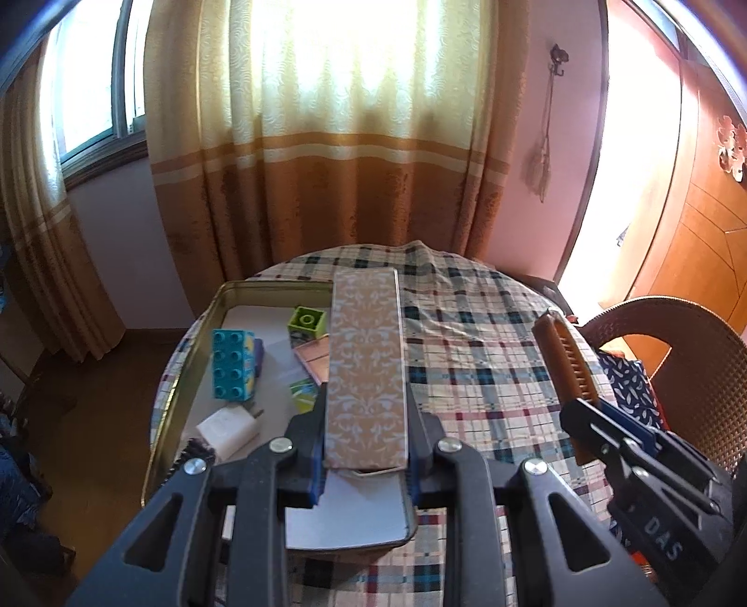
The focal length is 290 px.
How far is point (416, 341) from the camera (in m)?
0.346
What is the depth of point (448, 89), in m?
0.523
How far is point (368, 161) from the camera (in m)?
0.640
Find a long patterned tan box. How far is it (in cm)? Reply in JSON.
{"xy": [367, 413], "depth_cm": 8.3}
